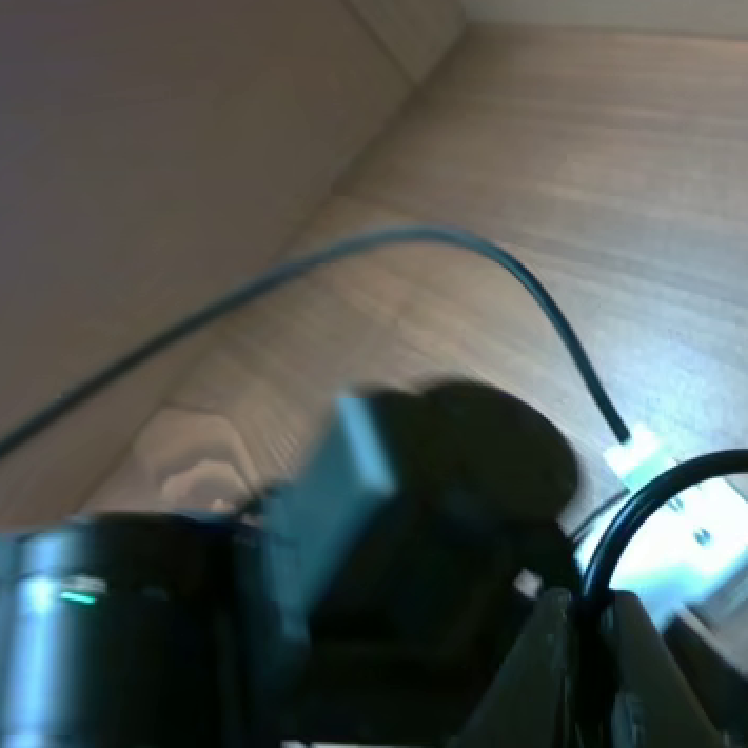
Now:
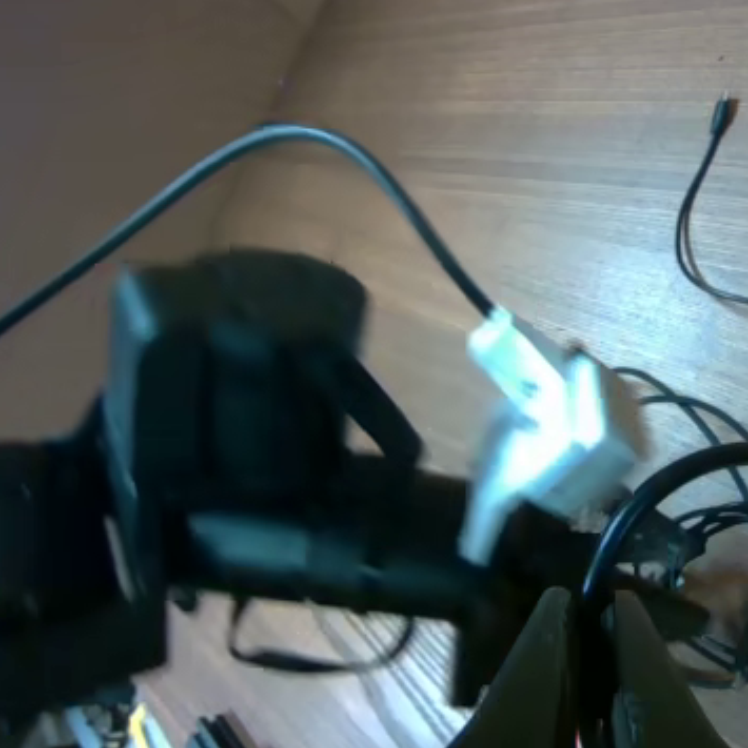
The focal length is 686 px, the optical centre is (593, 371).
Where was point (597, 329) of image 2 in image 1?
[678, 437]
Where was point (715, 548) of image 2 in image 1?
out of view
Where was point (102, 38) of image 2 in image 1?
[231, 63]
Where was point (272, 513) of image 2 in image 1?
moved
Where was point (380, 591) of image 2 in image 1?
moved
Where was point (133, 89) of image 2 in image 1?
[246, 113]
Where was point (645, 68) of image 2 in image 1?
out of view
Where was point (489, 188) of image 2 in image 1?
[583, 275]
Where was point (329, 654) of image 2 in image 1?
hidden
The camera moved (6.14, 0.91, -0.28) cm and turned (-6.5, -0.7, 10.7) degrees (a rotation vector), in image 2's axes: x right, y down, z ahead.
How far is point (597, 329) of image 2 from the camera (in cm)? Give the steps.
Same point in image 1: (678, 437)
Lens distortion: small
Without the rotation = (678, 437) rotated by (6.5, 0.7, -10.7) degrees = (690, 342)
Parallax in x = 690 - 597 = 93 px
Pixels from centre = 690 - 593 = 97 px
Depth = (focal length × move right - pixels from centre × move ahead) / parallax = (686 × 6.14 - 97 × (-0.28)) / 93 = (4212.04 - (-27.16)) / 93 = 4239.2 / 93 = 45.6 cm
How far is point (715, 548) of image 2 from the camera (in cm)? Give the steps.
Same point in image 1: out of view, so can't triangulate
Depth ≈ 36.3 cm
